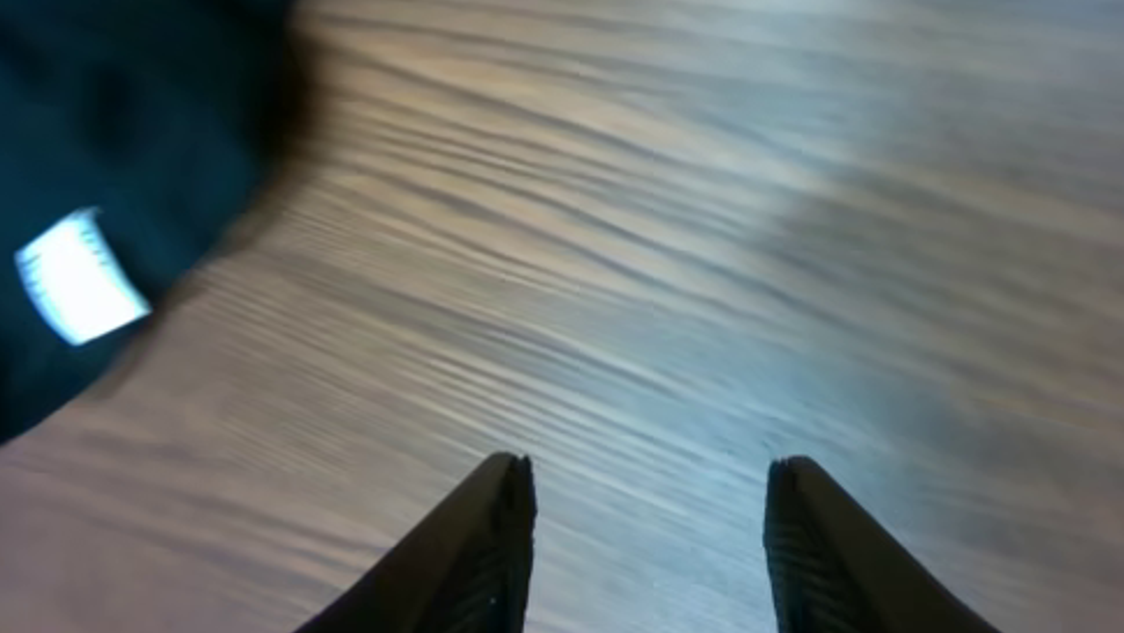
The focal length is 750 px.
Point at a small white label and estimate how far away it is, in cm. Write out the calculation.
Position in the image: (89, 302)
Opposite edges: (50, 230), (105, 332)
Size in the image = √((105 - 50)² + (332 - 230)²) = 116 px
Real size ≈ 3.5 cm
Distance = focal length · real size / size in the image = 750 · 3.5 / 116 = 22.6 cm
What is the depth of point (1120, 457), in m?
0.169
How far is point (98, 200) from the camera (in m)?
0.213
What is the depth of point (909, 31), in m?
0.163
